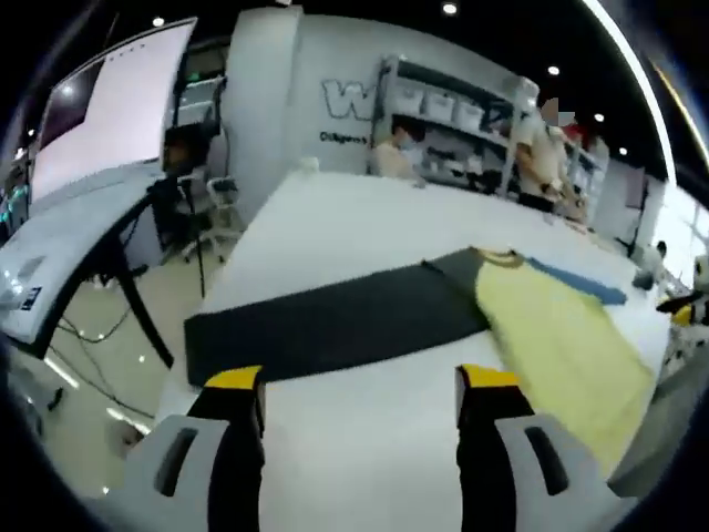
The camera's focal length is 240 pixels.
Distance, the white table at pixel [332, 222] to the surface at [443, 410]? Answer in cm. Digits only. 39
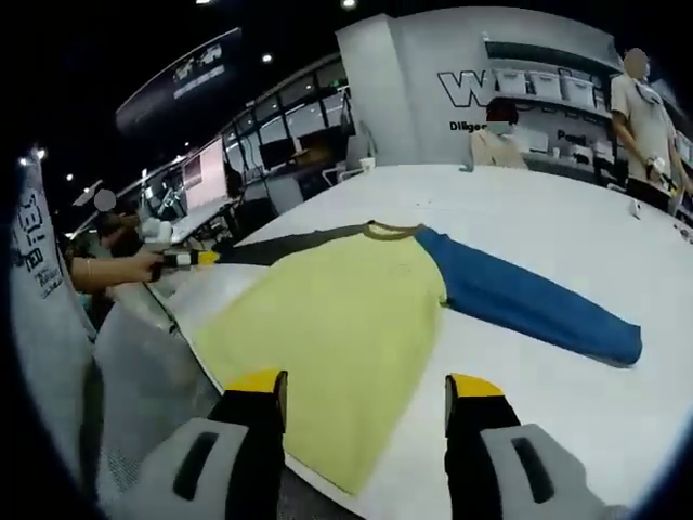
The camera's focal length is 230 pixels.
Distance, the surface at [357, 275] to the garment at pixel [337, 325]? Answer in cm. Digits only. 11
